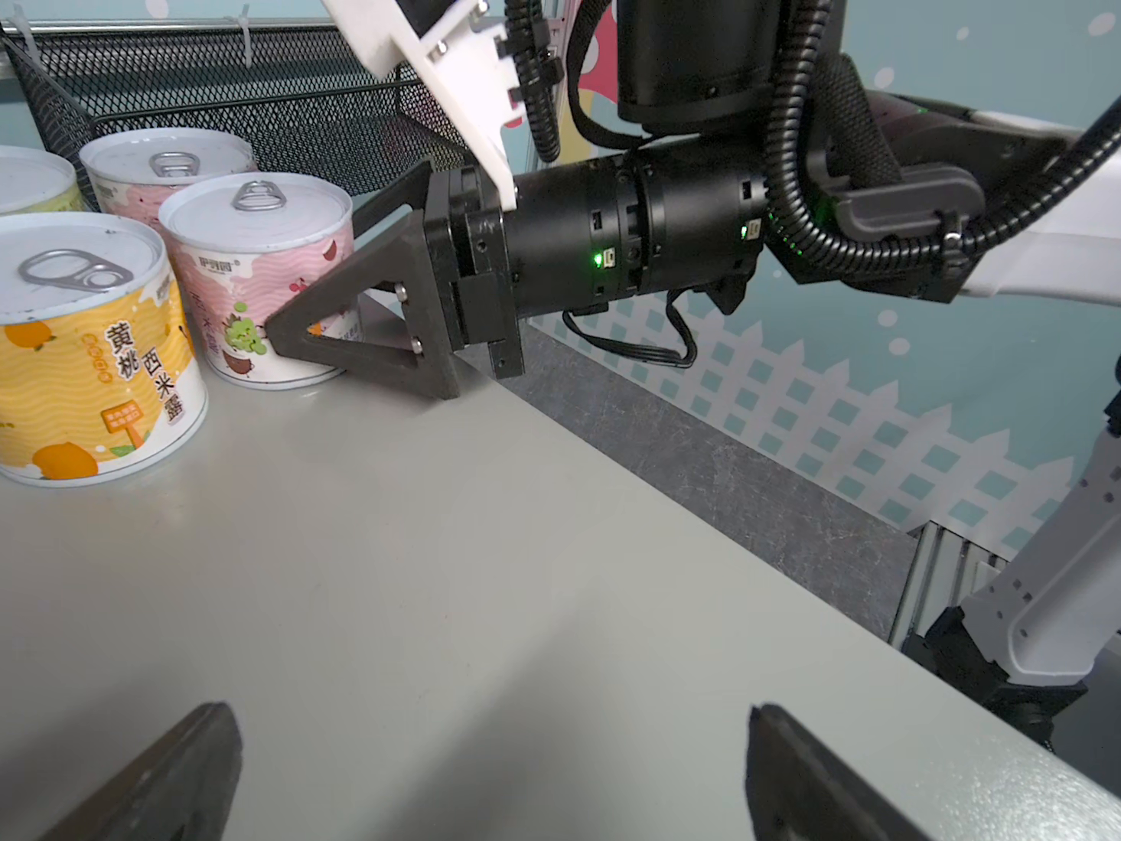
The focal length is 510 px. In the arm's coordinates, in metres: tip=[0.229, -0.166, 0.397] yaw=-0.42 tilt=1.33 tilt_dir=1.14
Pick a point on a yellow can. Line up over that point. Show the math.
Yellow can: pixel (36, 301)
Going straight down, the gripper lands at: (471, 816)
Error right in the image ≈ -0.134 m
Error up in the image ≈ 0.103 m
Image right, in the arm's axes = (cos(yaw), sin(yaw)) = (cos(-0.42), sin(-0.42)) = (0.913, -0.408)
Image up, in the arm's axes = (-sin(yaw), cos(yaw)) = (0.408, 0.913)
Move = error right × image right + error up × image up = -0.134 × (0.913, -0.408) + 0.103 × (0.408, 0.913) = (-0.080, 0.149) m
New position = tip + move = (0.229, -0.166) + (-0.080, 0.149) = (0.149, -0.017) m
Length of the move = √((-0.080)² + 0.149²) = 0.169 m
Lined up already (within 0.02 m)? 0.169 ≥ 0.02, so no
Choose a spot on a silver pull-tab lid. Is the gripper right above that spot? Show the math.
Silver pull-tab lid: pixel (92, 275)
Going straight down, the gripper lands at: (471, 816)
Error right in the image ≈ -0.128 m
Error up in the image ≈ 0.122 m
Image right, in the arm's axes = (cos(yaw), sin(yaw)) = (cos(-0.42), sin(-0.42)) = (0.913, -0.408)
Image up, in the arm's axes = (-sin(yaw), cos(yaw)) = (0.408, 0.913)
Move = error right × image right + error up × image up = -0.128 × (0.913, -0.408) + 0.122 × (0.408, 0.913) = (-0.067, 0.164) m
New position = tip + move = (0.229, -0.166) + (-0.067, 0.164) = (0.162, -0.002) m
Length of the move = √((-0.067)² + 0.164²) = 0.177 m
Lined up (within 0.02 m)? 0.177 ≥ 0.02, so no
